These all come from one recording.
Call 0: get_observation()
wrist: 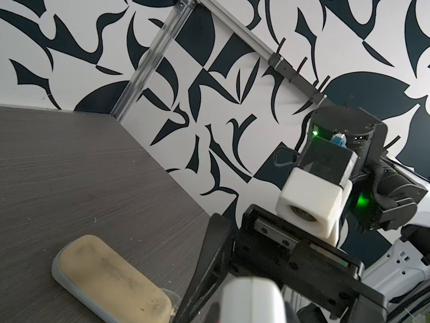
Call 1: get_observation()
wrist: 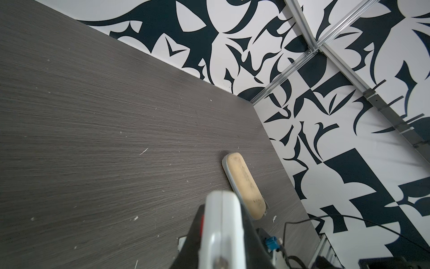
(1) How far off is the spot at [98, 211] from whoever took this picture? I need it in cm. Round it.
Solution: approx. 22 centimetres
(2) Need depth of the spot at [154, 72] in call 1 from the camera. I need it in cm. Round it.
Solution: approx. 47 centimetres
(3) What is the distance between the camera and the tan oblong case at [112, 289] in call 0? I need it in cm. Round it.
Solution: approx. 39 centimetres
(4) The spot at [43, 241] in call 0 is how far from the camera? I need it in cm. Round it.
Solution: approx. 43 centimetres
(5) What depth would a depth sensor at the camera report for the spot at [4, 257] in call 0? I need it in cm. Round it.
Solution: approx. 39 centimetres
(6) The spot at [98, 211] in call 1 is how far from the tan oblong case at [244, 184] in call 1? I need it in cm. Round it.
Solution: approx. 32 centimetres
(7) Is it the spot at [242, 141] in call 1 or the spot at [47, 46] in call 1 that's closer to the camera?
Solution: the spot at [47, 46] in call 1
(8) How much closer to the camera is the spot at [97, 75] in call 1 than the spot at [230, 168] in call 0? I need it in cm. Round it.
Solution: 51 centimetres
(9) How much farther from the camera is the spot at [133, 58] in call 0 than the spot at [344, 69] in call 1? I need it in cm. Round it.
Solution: 18 centimetres
